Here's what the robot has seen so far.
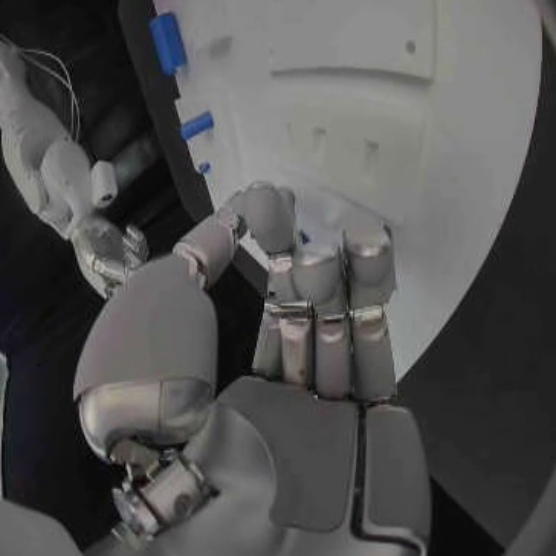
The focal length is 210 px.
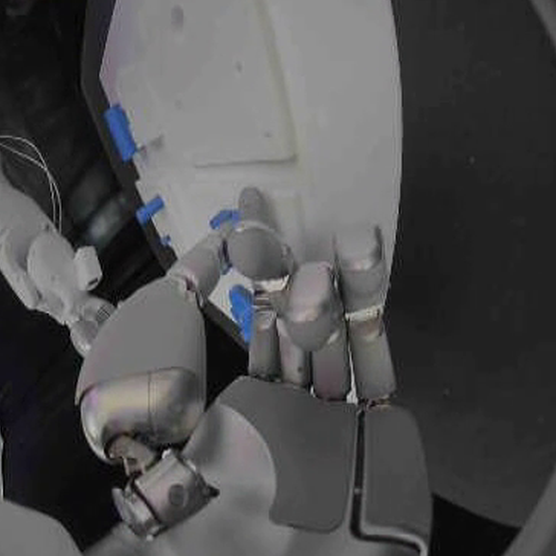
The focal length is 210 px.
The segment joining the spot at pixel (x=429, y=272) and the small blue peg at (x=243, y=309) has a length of 19cm.
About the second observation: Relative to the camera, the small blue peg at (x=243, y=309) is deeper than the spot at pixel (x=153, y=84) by 12cm.
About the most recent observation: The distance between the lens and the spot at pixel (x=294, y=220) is 13cm.
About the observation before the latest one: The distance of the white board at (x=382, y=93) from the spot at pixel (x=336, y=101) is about 3cm.
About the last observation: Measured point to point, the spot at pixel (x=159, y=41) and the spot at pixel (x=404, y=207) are 18cm apart.
